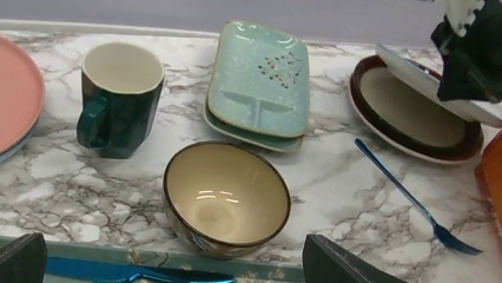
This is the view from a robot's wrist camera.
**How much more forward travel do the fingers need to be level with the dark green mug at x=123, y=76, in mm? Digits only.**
302

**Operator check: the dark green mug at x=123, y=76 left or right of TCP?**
left

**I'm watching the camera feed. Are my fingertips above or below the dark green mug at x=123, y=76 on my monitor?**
below

